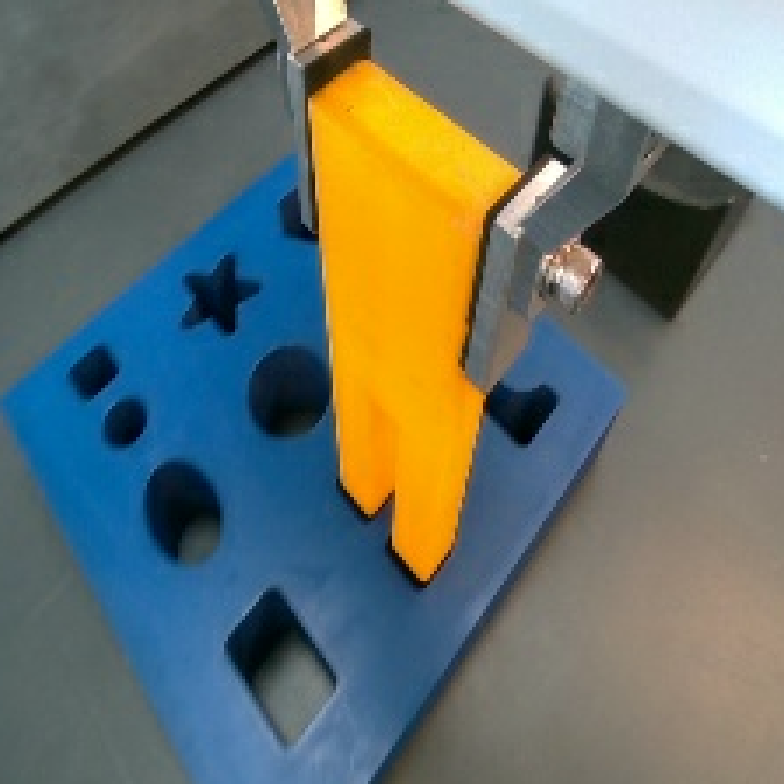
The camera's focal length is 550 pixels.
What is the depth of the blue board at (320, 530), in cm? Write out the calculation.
True size: about 23.5 cm
Edge pixels: (56, 354), (473, 632)
Size in pixels = sqrt((473 - 56)^2 + (632 - 354)^2) = 501 px
Distance = focal length * true size / size in pixels = 550 * 23.5 / 501 = 25.8 cm
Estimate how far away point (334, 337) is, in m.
0.178
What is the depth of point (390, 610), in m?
0.227
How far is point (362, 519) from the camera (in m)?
0.245
